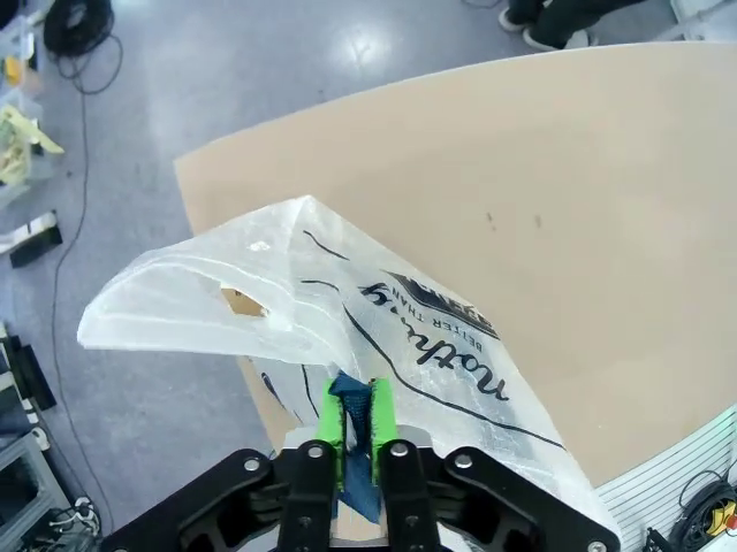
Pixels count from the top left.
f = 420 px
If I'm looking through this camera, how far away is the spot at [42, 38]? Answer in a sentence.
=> Measured from the camera, the spot at [42, 38] is 120.0 centimetres away.
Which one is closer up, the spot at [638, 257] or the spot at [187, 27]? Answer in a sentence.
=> Of the two, the spot at [638, 257] and the spot at [187, 27], the one nearest the camera is the spot at [638, 257].
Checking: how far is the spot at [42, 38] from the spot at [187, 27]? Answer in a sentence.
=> The distance of the spot at [42, 38] from the spot at [187, 27] is about 78.2 centimetres.
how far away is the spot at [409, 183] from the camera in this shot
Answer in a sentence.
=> The camera is separated from the spot at [409, 183] by 43.5 centimetres.
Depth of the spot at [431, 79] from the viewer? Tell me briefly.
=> The depth of the spot at [431, 79] is 41.7 centimetres.
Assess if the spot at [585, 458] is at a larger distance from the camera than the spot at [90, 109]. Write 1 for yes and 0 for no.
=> 0
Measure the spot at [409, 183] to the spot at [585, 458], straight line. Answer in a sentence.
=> The vector from the spot at [409, 183] to the spot at [585, 458] has a length of 44.1 centimetres.
